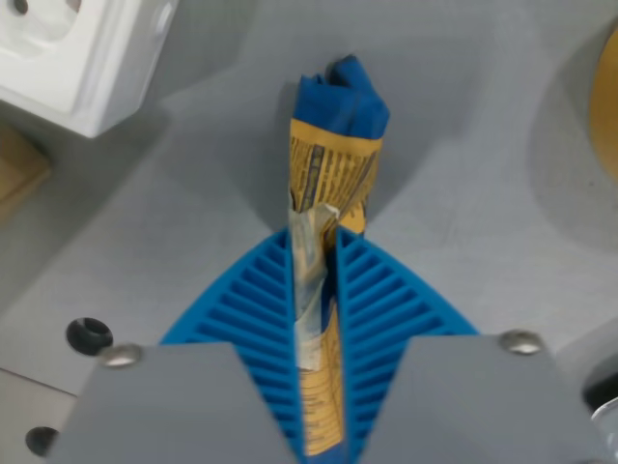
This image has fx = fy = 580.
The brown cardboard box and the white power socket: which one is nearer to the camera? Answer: the white power socket
